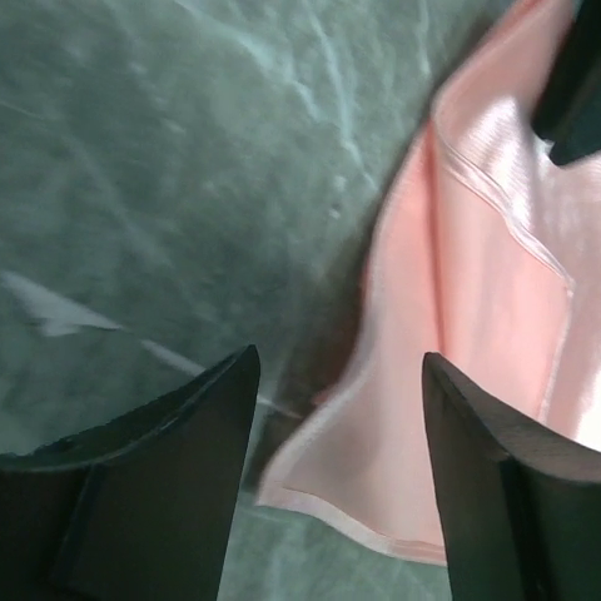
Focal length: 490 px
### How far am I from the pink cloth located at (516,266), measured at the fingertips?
132mm.

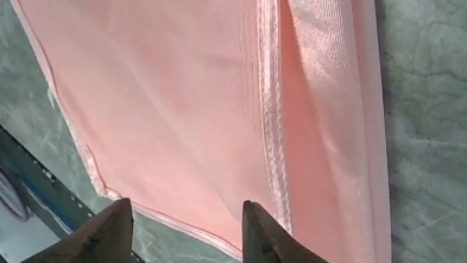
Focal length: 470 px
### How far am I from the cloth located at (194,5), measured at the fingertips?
84mm.

